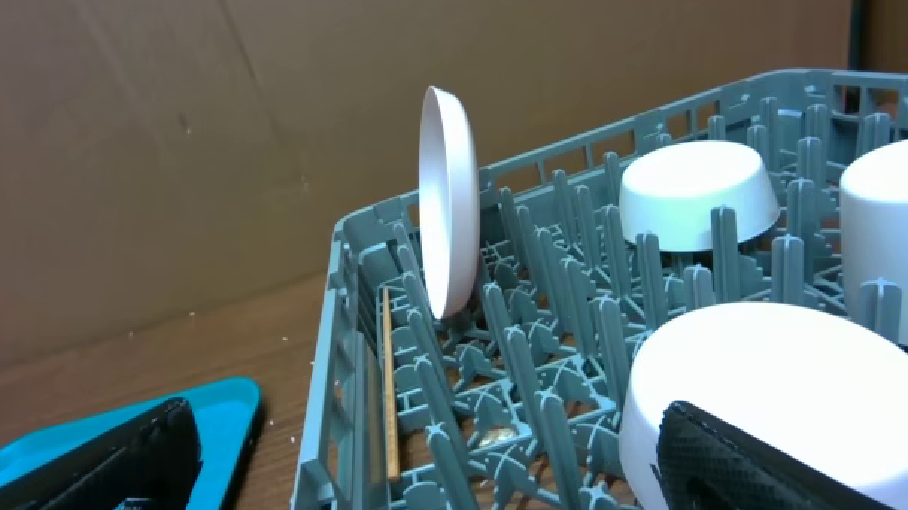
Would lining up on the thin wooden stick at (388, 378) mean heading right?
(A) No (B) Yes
(A) No
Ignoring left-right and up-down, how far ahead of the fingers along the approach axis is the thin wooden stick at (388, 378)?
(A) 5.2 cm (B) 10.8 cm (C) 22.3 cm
(C) 22.3 cm
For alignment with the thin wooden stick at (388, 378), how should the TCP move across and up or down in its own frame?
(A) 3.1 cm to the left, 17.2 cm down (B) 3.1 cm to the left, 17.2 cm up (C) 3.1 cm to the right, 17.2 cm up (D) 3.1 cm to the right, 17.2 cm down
(A) 3.1 cm to the left, 17.2 cm down
